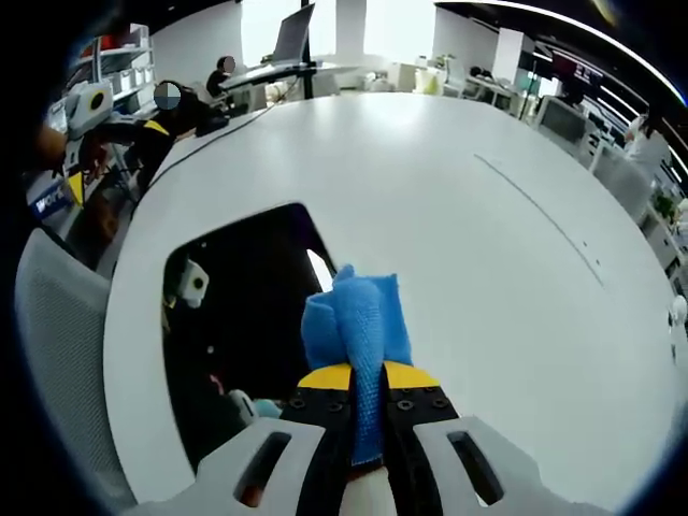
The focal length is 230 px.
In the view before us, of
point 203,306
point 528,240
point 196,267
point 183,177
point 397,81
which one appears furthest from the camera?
point 397,81

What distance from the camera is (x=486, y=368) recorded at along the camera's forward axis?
0.127 m

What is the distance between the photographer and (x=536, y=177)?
0.977 feet

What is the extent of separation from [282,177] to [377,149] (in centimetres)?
14.1

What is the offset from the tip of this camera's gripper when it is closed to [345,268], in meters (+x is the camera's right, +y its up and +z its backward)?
(-0.020, 0.052, -0.025)

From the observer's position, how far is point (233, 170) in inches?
10.74

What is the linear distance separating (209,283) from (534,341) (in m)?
0.271

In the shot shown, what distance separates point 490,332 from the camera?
0.468 ft

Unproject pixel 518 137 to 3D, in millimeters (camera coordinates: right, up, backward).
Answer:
(448, 354, -444)

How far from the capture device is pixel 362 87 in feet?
11.829

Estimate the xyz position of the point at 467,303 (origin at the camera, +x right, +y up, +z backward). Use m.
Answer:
(0.083, -0.031, -0.157)

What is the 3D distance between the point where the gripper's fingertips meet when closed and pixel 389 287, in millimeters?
44

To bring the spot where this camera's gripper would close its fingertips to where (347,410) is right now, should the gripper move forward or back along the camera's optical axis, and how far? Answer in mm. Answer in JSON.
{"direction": "back", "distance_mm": 60}

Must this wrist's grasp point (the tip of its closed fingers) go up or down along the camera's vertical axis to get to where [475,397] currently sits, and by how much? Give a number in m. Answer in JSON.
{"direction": "down", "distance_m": 0.032}

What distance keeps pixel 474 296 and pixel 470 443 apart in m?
0.132

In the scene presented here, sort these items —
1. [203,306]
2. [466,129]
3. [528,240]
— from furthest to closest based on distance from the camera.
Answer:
[466,129] > [528,240] > [203,306]

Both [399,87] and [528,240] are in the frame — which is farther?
[399,87]

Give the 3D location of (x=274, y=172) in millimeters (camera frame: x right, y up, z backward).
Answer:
(-107, 116, -261)

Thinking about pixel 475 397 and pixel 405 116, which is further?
pixel 405 116

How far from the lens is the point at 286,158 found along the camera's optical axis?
28.3 cm

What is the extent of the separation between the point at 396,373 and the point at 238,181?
0.285 meters

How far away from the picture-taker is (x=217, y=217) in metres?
0.212

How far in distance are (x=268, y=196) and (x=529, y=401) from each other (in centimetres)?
31.1

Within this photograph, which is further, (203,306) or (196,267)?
(196,267)

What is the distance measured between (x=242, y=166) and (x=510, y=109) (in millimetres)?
4249

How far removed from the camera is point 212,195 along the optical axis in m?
0.239

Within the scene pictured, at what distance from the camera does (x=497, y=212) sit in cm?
22.4
